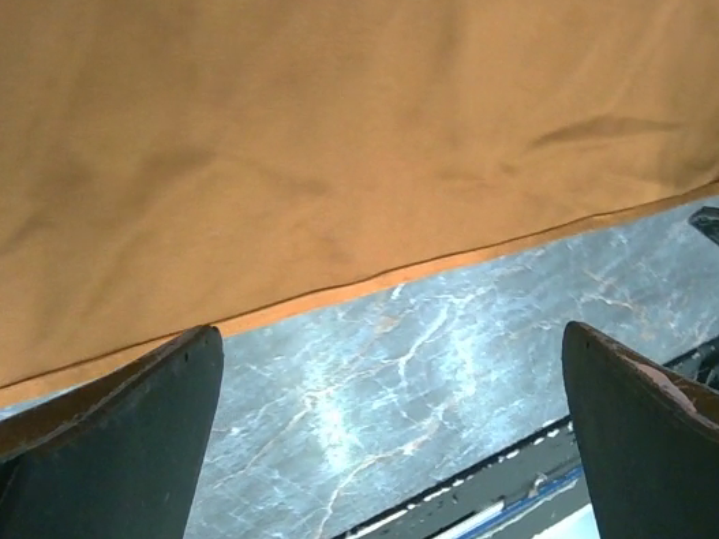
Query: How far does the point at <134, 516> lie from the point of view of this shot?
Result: 0.101 metres
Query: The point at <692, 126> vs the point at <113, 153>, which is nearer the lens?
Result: the point at <113, 153>
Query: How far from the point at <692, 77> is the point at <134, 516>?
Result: 0.294 metres
